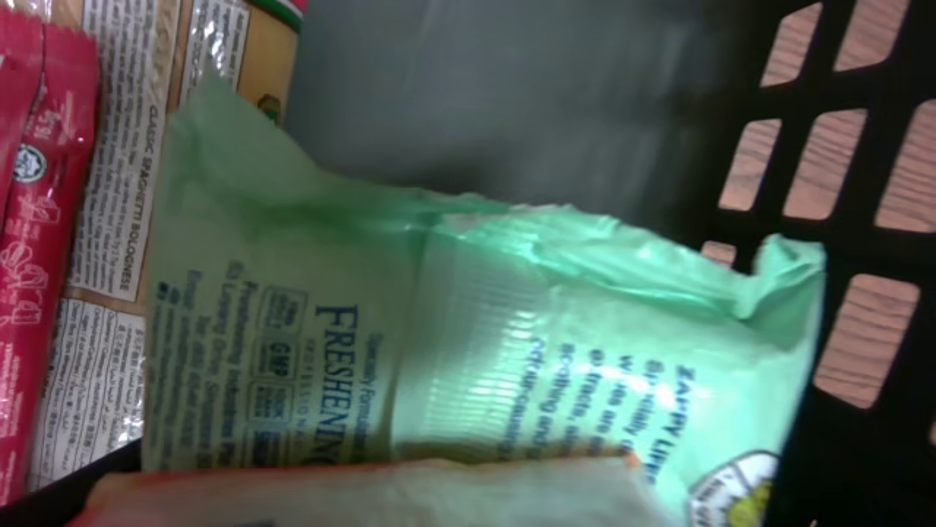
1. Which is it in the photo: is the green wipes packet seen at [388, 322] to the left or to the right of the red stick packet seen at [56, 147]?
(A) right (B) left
(A) right
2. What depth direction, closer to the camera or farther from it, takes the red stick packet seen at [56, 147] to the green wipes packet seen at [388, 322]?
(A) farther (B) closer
(B) closer
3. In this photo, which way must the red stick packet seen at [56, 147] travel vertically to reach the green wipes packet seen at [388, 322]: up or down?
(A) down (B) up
(A) down
